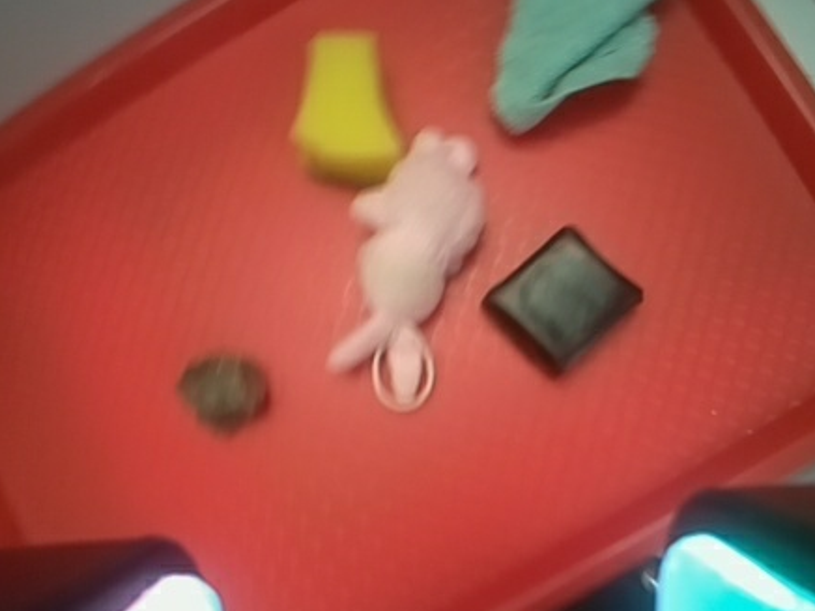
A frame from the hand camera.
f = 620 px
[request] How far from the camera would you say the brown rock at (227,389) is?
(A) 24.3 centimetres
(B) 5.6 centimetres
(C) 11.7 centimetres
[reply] A
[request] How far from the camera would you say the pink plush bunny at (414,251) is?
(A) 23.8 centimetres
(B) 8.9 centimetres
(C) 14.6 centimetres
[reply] A
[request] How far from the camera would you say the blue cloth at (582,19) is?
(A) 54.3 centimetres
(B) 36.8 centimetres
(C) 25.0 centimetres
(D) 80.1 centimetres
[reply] C
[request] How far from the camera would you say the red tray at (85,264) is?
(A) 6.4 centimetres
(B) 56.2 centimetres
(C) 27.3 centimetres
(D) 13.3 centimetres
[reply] C
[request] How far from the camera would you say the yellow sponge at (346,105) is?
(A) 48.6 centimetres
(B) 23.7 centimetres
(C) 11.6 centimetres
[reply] B
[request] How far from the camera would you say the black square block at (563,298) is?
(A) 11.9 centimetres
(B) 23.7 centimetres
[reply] B
